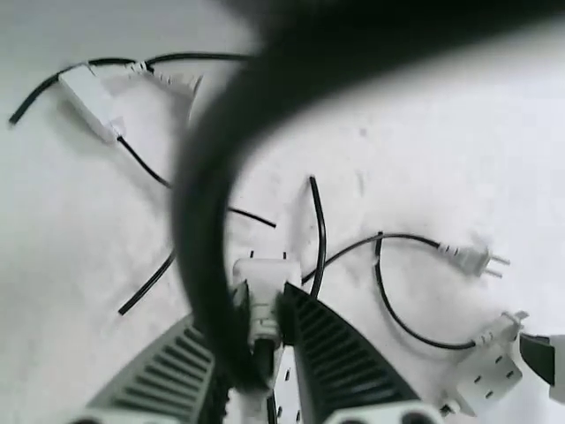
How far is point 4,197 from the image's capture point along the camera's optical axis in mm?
283

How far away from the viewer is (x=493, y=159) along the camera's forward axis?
1.086 feet

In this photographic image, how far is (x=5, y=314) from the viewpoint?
0.259 meters

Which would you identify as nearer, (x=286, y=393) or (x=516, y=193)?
(x=286, y=393)

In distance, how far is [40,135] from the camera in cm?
30.0

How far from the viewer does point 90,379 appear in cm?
25.2

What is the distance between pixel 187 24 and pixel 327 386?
1.110ft

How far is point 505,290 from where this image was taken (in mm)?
297

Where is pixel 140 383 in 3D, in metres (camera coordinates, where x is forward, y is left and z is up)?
(0.085, 0.030, -0.036)

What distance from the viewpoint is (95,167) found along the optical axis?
296 mm

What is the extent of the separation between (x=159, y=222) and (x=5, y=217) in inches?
4.12

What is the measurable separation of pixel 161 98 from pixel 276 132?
0.312 ft

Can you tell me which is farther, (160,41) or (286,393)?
(160,41)

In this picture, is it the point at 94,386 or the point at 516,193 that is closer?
the point at 94,386

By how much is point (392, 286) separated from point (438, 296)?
0.034m

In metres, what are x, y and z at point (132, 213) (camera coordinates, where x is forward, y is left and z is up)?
(0.287, 0.108, 0.001)

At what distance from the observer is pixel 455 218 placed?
1.017 ft

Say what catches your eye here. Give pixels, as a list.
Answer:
- white socket (259, 269)
